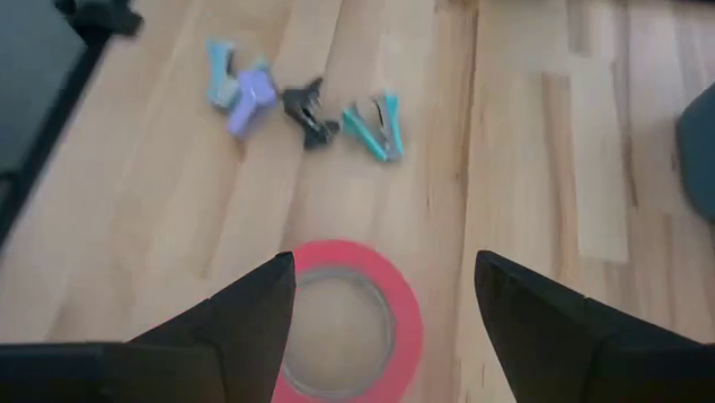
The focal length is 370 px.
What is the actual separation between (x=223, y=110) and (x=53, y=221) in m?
0.152

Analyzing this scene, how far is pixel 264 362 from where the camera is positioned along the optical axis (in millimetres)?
78

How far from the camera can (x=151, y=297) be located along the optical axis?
255mm

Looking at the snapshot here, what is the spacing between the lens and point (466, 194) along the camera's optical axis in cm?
30.0

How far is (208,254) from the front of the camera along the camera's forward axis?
0.268 meters

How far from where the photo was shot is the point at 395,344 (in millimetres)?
256

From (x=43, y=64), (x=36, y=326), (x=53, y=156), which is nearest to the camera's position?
(x=36, y=326)

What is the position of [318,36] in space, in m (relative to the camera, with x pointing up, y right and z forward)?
(0.156, -0.037, 0.347)

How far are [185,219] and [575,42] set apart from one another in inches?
15.77

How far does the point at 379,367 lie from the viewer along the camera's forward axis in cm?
25.0

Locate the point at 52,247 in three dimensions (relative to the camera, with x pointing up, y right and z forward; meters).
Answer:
(-0.034, -0.222, 0.262)

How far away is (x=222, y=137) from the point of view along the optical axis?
0.994 feet

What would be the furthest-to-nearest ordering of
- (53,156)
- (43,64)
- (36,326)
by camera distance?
1. (43,64)
2. (53,156)
3. (36,326)

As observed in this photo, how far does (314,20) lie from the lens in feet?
1.161

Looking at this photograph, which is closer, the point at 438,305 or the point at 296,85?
the point at 438,305

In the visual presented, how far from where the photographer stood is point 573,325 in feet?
0.219

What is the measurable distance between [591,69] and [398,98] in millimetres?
196

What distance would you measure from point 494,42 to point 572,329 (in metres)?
0.357

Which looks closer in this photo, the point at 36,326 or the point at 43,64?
the point at 36,326

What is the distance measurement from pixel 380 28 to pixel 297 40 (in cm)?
8.2

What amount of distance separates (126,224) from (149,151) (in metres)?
0.061

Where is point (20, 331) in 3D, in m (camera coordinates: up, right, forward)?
(-0.087, -0.226, 0.242)

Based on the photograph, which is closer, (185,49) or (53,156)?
(53,156)
